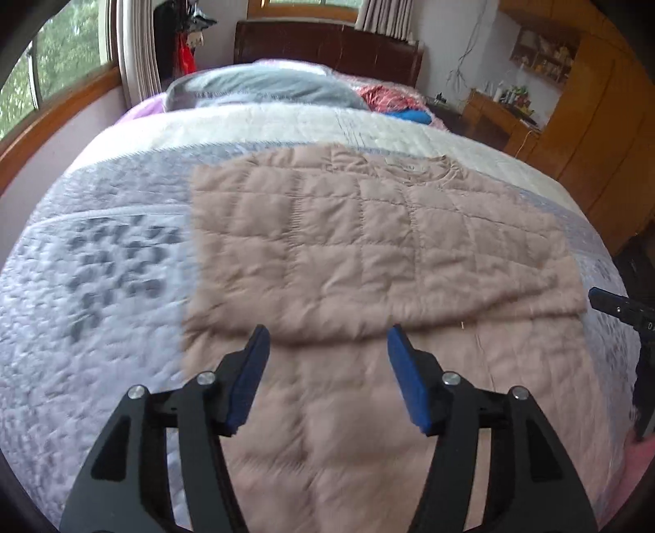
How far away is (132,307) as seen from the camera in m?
0.19

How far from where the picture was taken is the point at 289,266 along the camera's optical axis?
220mm

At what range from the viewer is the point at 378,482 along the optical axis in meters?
0.13

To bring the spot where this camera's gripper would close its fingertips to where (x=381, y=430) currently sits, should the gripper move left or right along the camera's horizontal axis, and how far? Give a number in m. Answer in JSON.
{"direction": "right", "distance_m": 0.038}

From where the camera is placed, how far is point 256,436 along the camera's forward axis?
0.449 ft

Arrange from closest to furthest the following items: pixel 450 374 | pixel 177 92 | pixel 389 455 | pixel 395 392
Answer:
pixel 450 374
pixel 389 455
pixel 395 392
pixel 177 92

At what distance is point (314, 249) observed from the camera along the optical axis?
23.6cm

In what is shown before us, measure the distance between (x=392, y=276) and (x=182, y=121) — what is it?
1.759 ft

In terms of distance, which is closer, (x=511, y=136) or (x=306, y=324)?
(x=306, y=324)

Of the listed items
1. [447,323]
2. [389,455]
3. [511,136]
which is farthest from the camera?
[511,136]

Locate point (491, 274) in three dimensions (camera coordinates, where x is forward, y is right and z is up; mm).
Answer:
(259, 194, -4)

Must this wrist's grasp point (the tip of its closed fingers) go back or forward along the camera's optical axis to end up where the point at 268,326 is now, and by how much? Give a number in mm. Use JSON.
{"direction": "forward", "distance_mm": 55}

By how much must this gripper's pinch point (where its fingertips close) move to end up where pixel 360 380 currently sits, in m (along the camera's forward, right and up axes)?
(0.045, 0.023, -0.047)

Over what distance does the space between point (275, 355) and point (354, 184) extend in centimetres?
22.1

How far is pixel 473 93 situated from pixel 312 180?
2.87 m

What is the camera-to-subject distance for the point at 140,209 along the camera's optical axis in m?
0.26

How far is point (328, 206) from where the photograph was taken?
10.60 inches

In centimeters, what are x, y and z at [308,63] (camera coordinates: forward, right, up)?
(176.1, -19.3, 193.1)

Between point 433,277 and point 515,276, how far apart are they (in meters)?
0.14

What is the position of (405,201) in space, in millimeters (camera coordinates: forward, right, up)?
(301, 95, 87)

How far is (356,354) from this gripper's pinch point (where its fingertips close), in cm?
6.7

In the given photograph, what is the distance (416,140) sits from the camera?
1.547 feet

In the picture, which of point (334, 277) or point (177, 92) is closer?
point (334, 277)

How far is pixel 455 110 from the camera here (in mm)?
2108

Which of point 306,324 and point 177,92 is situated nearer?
point 306,324

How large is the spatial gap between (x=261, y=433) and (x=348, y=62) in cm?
267.5

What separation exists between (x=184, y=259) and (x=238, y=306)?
9.7cm
